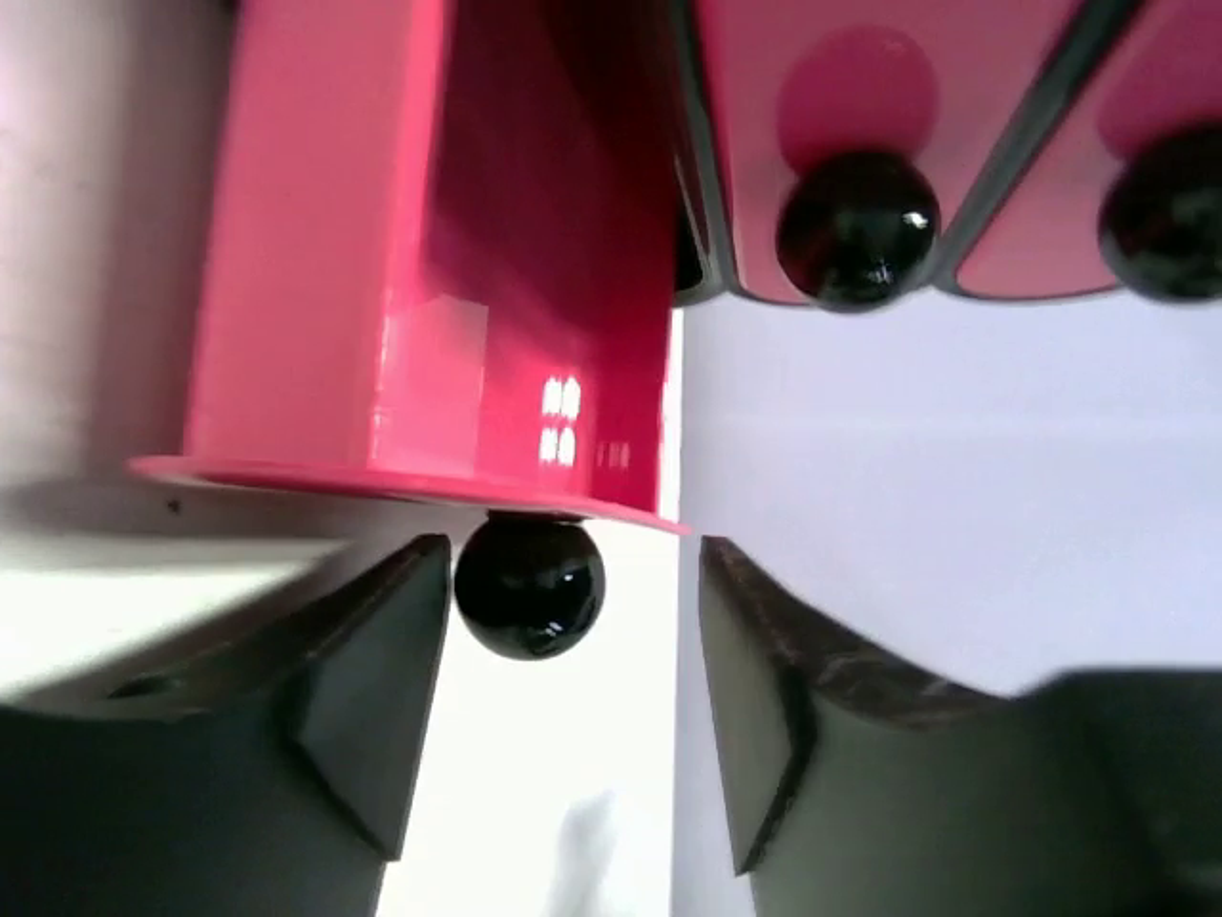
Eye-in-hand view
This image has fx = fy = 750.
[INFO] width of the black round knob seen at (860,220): 2.8 centimetres
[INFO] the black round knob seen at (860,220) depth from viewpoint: 13.7 centimetres
